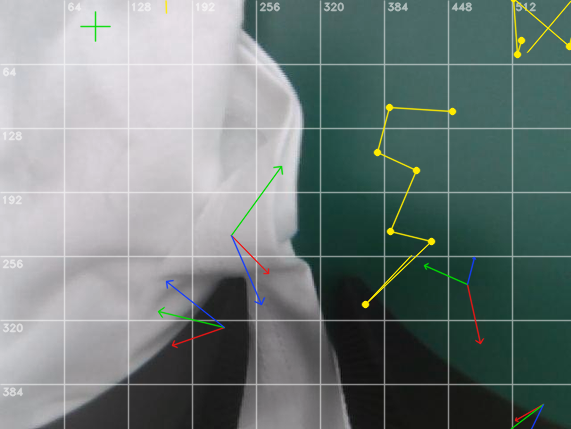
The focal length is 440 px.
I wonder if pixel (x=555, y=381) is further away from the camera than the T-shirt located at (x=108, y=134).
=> yep
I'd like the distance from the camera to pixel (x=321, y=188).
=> approximately 11.8 cm
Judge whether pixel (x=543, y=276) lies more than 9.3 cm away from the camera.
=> yep
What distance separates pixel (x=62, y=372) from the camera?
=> approximately 11.9 cm
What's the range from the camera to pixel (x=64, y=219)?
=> approximately 10.6 cm
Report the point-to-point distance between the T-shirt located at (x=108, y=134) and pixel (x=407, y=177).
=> approximately 7.5 cm
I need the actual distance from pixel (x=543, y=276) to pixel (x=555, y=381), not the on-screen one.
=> approximately 3.3 cm
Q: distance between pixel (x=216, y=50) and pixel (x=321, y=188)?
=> approximately 4.4 cm
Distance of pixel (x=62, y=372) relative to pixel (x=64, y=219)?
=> approximately 4.4 cm
